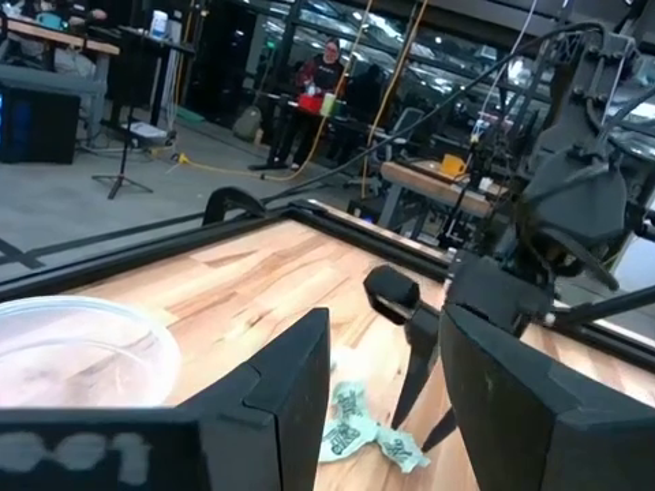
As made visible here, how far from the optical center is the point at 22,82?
3.033 metres

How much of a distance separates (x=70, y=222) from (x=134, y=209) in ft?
1.610

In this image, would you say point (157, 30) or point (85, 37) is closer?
point (85, 37)

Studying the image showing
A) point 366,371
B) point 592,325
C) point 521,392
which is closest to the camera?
point 521,392

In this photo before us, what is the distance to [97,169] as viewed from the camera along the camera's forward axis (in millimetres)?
3507

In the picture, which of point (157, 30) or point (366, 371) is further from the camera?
point (157, 30)

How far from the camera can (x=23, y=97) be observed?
297.3 centimetres

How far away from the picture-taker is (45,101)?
10.091 ft

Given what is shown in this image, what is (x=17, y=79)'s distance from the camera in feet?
9.906

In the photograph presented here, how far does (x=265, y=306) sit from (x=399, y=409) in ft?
0.720

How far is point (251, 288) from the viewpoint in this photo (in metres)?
0.530

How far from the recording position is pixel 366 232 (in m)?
0.856

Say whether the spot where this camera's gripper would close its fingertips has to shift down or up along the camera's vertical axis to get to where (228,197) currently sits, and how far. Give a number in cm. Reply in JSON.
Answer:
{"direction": "up", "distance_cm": 10.0}

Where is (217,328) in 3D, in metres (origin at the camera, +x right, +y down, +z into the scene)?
(-0.105, 0.080, 0.431)

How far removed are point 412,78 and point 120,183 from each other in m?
2.805

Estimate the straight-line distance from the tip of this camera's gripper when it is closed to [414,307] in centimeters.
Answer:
24.7

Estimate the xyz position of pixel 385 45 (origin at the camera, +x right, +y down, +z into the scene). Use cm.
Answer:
(57.2, -196.1, 431.5)

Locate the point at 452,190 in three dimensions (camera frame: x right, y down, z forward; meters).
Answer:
(0.528, -0.233, 1.841)

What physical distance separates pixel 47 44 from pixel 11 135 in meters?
0.745

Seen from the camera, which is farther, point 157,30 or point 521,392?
point 157,30

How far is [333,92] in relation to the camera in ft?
14.377

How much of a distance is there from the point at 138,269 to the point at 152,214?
269.4 centimetres

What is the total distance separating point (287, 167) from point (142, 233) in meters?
2.242

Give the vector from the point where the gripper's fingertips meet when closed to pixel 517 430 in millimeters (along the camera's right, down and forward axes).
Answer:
(14, 9, -41)

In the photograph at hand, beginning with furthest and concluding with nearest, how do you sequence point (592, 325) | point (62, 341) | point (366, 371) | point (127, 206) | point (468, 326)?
point (127, 206) → point (592, 325) → point (366, 371) → point (62, 341) → point (468, 326)

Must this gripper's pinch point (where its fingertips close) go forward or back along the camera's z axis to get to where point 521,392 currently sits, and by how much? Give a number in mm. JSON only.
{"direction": "back", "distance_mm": 42}

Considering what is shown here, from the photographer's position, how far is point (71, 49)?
3.338 meters
